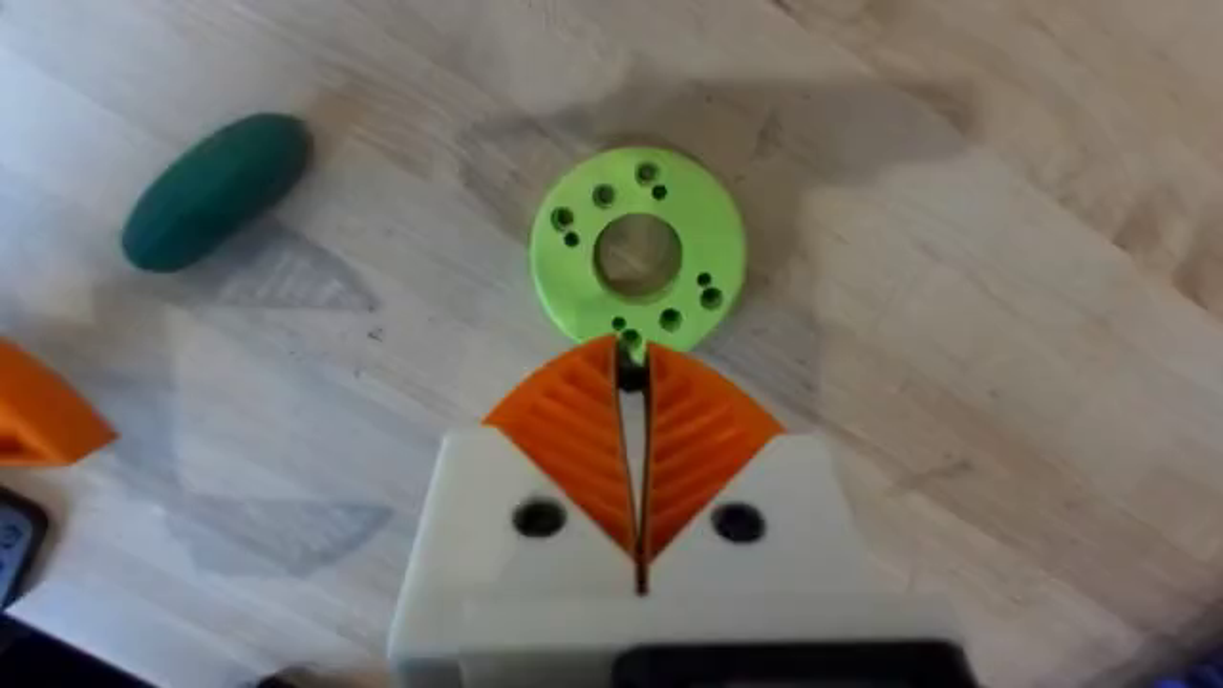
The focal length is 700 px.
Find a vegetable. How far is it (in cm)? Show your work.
Location: (216, 190)
Edges: (126, 255), (304, 123)
Size in the image = sqrt((304 - 126)**2 + (255 - 123)**2) = 222 px
True size ~ 8.8 cm
Depth = focal length * true size / size in the image = 700 * 8.8 / 222 = 27.7 cm
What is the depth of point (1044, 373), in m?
0.325
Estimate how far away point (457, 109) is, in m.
0.289
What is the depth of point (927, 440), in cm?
33.5
